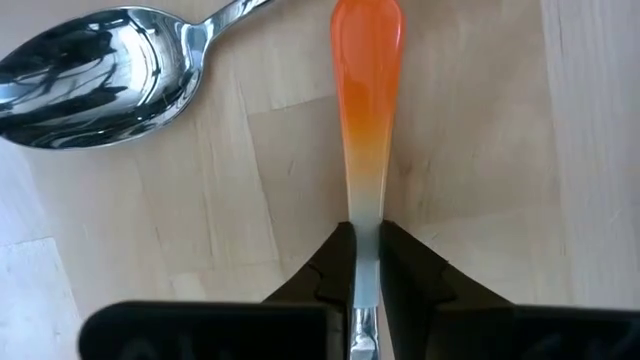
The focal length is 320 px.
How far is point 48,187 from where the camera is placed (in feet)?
0.42

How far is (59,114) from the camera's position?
0.333 feet

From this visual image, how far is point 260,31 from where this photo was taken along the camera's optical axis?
0.11m

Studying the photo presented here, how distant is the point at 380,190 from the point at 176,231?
7.8 cm

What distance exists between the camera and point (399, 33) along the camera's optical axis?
9.7 cm

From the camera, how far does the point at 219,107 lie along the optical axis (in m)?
0.11

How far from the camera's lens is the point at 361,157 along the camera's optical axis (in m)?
0.10

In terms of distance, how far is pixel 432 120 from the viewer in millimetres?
103

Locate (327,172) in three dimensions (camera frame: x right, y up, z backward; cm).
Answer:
(0.2, 0.4, -11.1)

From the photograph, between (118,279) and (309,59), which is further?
(118,279)

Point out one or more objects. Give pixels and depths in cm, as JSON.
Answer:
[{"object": "orange-handled utensil", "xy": [365, 110], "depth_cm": 10.1}, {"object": "bench", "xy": [480, 150], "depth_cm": 10.2}]

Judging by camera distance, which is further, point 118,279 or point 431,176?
point 118,279

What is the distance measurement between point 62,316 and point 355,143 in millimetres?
145

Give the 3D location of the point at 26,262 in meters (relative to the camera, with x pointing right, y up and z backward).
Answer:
(-0.125, -0.034, -0.135)

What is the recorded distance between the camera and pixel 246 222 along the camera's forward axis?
0.387ft

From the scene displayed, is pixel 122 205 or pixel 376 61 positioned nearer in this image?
pixel 376 61

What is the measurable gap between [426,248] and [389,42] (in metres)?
0.06

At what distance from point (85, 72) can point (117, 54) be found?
0.01 m
